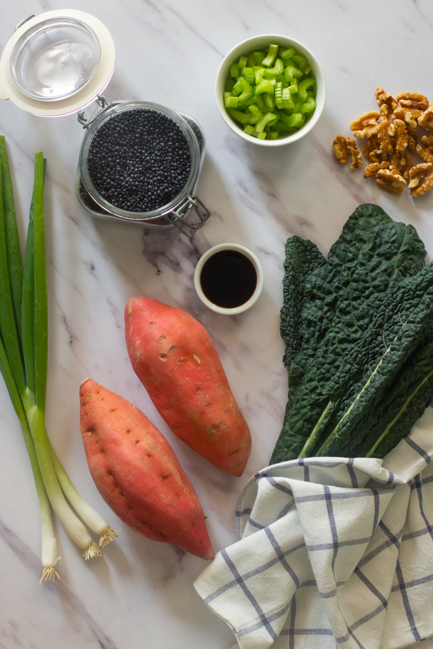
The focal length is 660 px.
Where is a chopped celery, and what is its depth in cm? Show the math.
Pixel: (270, 91)
Edges: (241, 128), (300, 54)
Size in pixels = √((300 - 241)² + (128 - 54)²) = 95 px
Actual size ≈ 7.4 cm
Depth = focal length × actual size / size in pixels = 660 × 7.4 / 95 = 51.4 cm
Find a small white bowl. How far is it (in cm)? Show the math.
Pixel: (262, 45)
Edges: (230, 49), (313, 126)
Size in pixels = √((313 - 230)² + (126 - 49)²) = 113 px
Actual size ≈ 8.8 cm
Depth = focal length × actual size / size in pixels = 660 × 8.8 / 113 = 51.4 cm
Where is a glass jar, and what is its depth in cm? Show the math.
Pixel: (165, 213)
Edges: (80, 111), (201, 226)
Size in pixels = √((201 - 80)² + (226 - 111)²) = 167 px
Actual size ≈ 12.5 cm
Depth = focal length × actual size / size in pixels = 660 × 12.5 / 167 = 49.4 cm
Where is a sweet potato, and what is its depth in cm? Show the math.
Pixel: (139, 472)
Edges: (79, 386), (207, 558)
Size in pixels = √((207 - 79)² + (558 - 386)²) = 214 px
Actual size ≈ 16.4 cm
Depth = focal length × actual size / size in pixels = 660 × 16.4 / 214 = 50.6 cm
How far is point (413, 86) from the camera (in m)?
0.541
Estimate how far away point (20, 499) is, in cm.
53.9
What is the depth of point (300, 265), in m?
0.525
